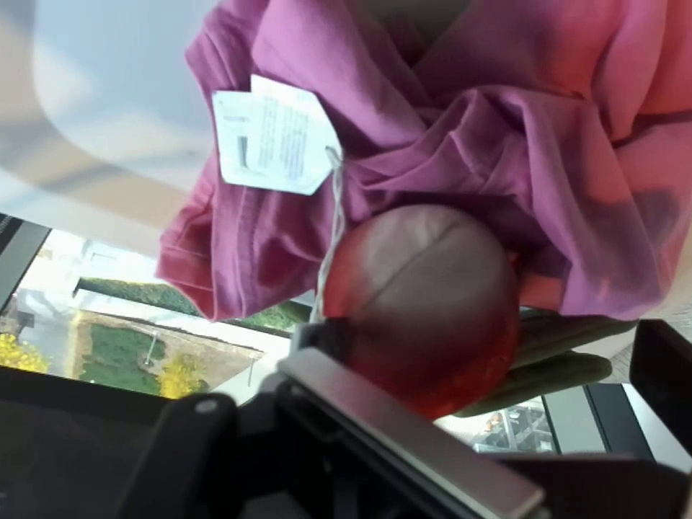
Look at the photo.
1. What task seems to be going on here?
A gripper seems to be reaching toward a ball next to some cloth, perhaps to pick something up.
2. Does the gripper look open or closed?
It looks open.
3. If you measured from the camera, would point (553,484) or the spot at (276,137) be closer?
The closer one is point (553,484).
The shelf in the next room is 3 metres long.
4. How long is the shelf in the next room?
3 metres
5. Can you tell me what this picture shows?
A dark gripper is close to a red ball and a crumpled pinkish-purple cloth with a white tag on a string, with an outdoor view through windows behind them.
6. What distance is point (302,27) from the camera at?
The depth is 15.0 cm.
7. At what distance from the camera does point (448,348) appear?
Point (448,348) sits about 16.6 cm away.
